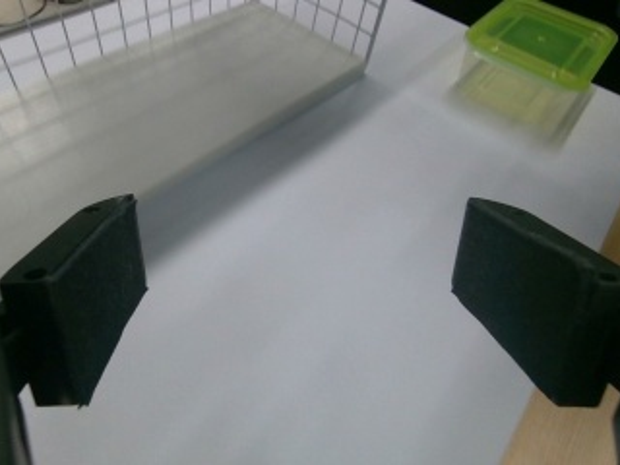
**Estimate the distance between the camera and point x=518, y=157. Use cm.**
Its depth is about 38.2 centimetres.

**How much extra distance from the camera does point x=489, y=107 have compared with point x=61, y=72 in cm?**
by 9.6 centimetres

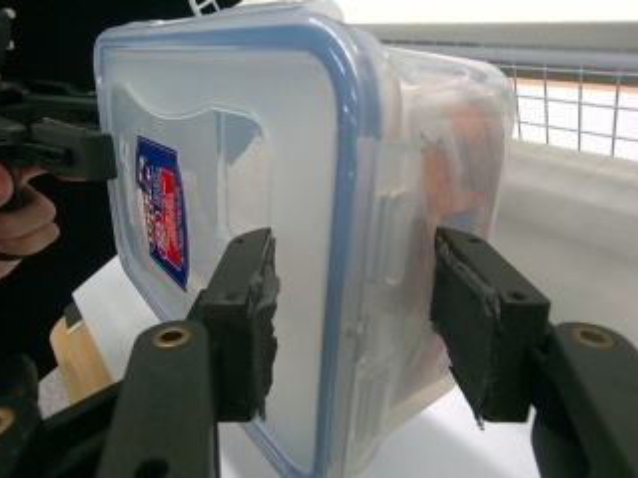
**Estimate the distance between the camera and the container at x=234, y=128. Use cm.**
Its depth is about 12.8 centimetres.

**How much extra distance from the camera does point x=469, y=132 have compared with point x=150, y=443 in cm?**
by 5.7 centimetres

